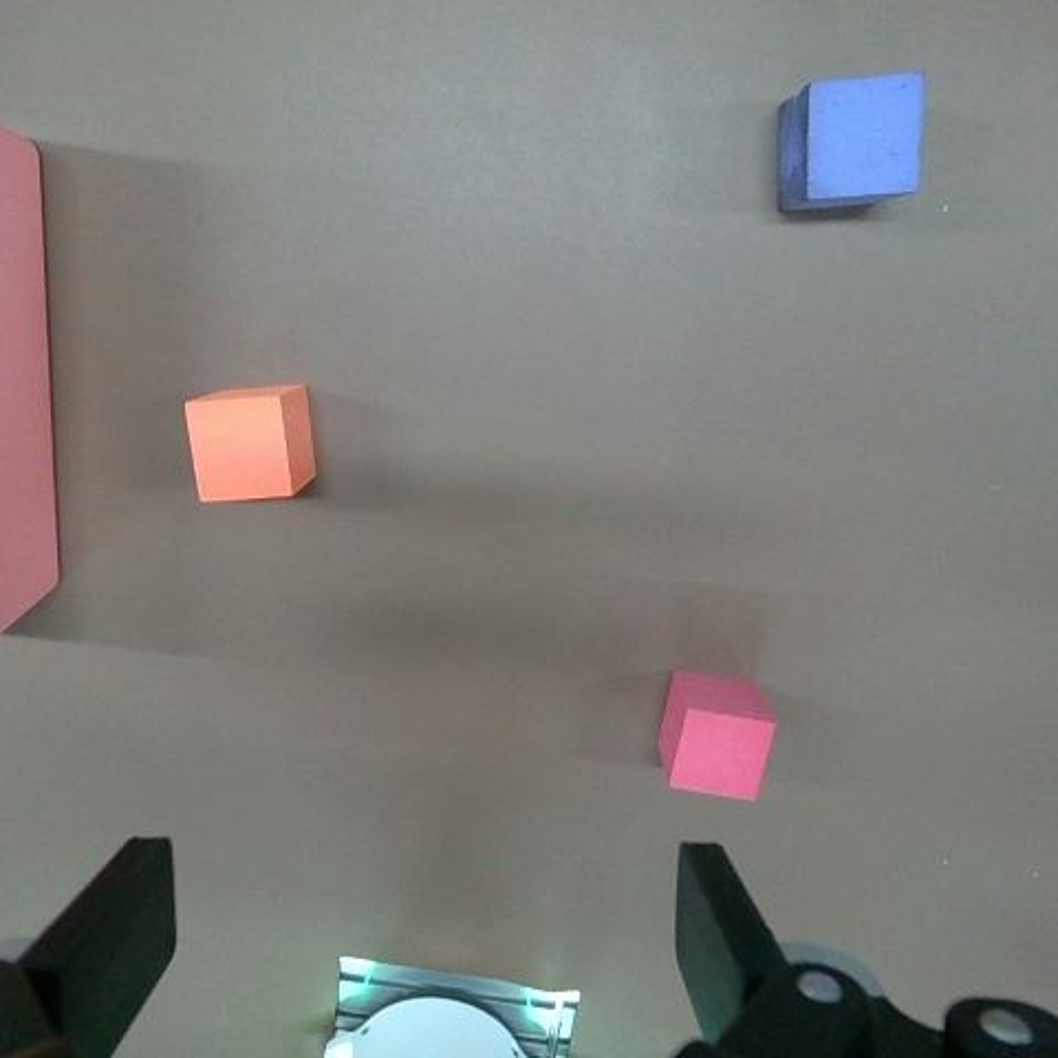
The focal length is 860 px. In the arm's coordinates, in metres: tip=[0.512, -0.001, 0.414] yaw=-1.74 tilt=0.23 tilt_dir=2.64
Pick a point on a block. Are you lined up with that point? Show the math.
Block: at (851, 133)
Where the gripper would land: (515, 440)
Gap right in the picture ≈ 0.181 m
Gap up in the picture ≈ 0.175 m
Picture right, in the arm's axes = (cos(yaw), sin(yaw)) = (cos(-1.74), sin(-1.74)) = (-0.168, -0.986)
Picture up, in the arm's axes = (-sin(yaw), cos(yaw)) = (0.986, -0.168)
Move = gap right × picture right + gap up × picture up = 0.181 × (-0.168, -0.986) + 0.175 × (0.986, -0.168) = (0.142, -0.208) m
Goal = tip + move = (0.512, -0.001) + (0.142, -0.208) = (0.654, -0.209) m
Distance to move = √(0.142² + (-0.208)²) = 0.252 m
Lined up (within 0.02 m)? 0.252 ≥ 0.02, so no
